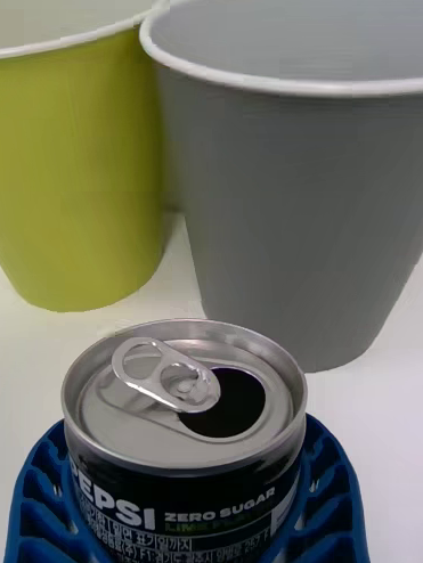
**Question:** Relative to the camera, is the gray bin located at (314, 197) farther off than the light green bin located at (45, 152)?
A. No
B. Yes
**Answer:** A

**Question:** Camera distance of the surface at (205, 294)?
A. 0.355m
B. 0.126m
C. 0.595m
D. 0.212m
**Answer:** A

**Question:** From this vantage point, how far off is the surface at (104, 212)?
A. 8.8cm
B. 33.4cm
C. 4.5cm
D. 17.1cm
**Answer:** B

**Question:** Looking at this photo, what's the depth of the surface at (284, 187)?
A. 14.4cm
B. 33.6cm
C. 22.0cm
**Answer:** C

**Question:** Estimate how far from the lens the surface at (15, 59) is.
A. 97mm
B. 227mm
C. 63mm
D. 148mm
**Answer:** B

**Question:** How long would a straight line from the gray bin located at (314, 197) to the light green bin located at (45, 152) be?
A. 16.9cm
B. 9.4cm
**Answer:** A

